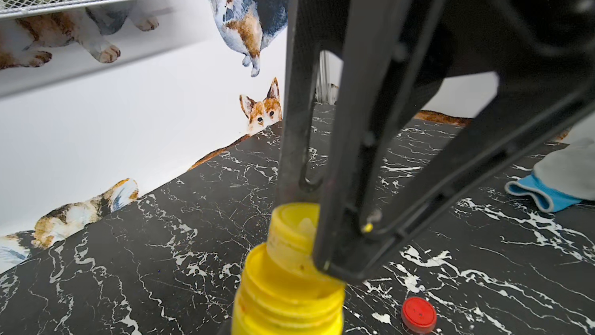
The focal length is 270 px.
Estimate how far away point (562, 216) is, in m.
0.36
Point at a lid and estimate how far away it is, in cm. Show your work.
Position in the image: (418, 312)
Opposite edges: (413, 331), (424, 299)
Span in pixels = sqrt((424 - 413)^2 + (331 - 299)^2) = 34 px
Actual span: about 3.5 cm
Distance = focal length * actual span / span in pixels = 270 * 3.5 / 34 = 27.8 cm
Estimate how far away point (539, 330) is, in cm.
26.2
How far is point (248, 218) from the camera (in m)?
0.46
